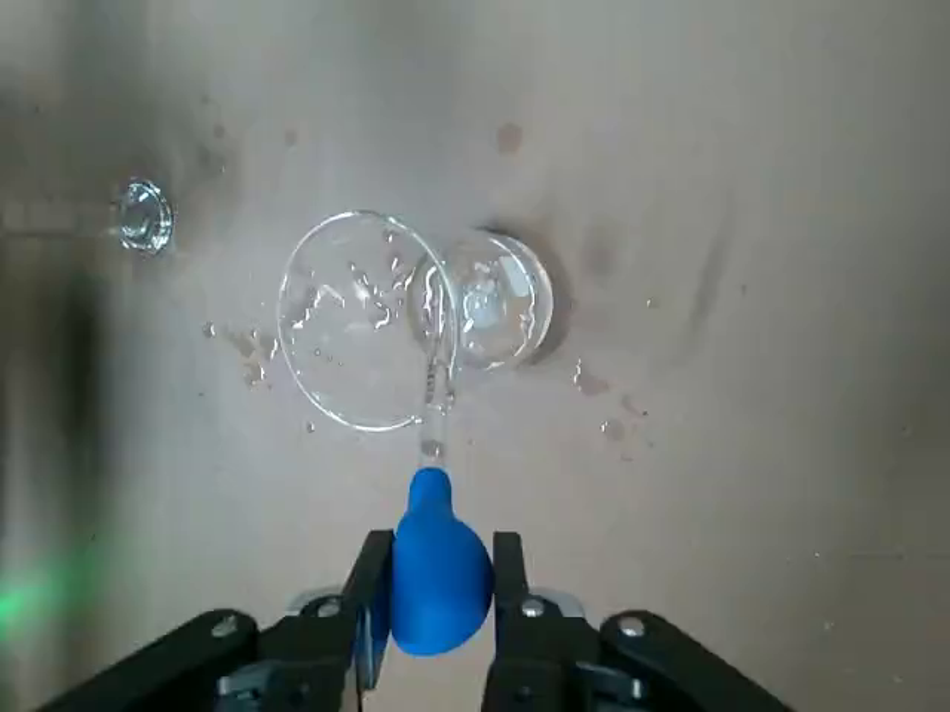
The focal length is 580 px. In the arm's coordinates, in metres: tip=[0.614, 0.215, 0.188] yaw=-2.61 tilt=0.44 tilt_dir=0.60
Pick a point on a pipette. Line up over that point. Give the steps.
Pipette: pixel (440, 573)
Where the gripper would land: (604, 411)
Gap right in the picture ~ 0.010 m (measured parallel to the ground, though from here the point appears left of the landing spot)
Gap up in the picture ~ 0.008 m (measured parallel to the ground, though from here the point appears below the landing spot)
Picture right, in the arm's axes = (cos(yaw), sin(yaw)) = (cos(-2.61), sin(-2.61)) = (-0.862, -0.507)
Picture up, in the arm's axes = (-sin(yaw), cos(yaw)) = (0.507, -0.862)
Move = gap right * picture right + gap up * picture up = 0.010 * (-0.862, -0.507) + 0.008 * (0.507, -0.862) = (-0.005, -0.012) m
Target = tip + move = (0.614, 0.215) + (-0.005, -0.012) = (0.609, 0.203) m
Distance to move = sqrt((-0.005)**2 + (-0.012)**2) = 0.013 m
Lined up before moving (within 0.02 m)? 0.013 < 0.02, so yes
